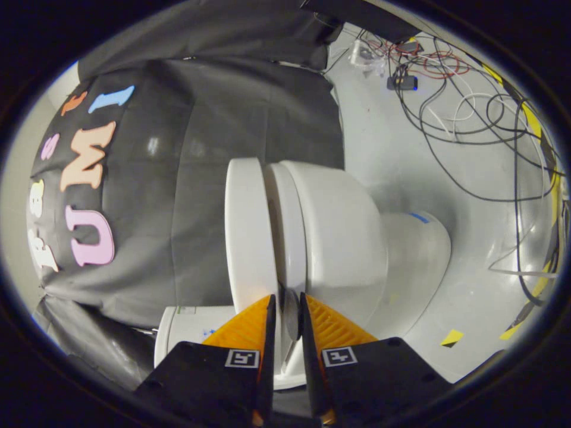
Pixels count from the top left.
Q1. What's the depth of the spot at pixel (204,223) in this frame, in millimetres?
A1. 666 millimetres

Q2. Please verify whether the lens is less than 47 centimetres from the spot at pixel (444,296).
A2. yes

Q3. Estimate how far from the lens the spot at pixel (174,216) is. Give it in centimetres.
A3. 63.2 centimetres

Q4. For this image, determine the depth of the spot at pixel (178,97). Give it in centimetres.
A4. 60.5 centimetres

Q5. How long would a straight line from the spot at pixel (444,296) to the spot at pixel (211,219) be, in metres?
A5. 0.728 metres

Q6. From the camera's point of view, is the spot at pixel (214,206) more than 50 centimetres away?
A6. yes

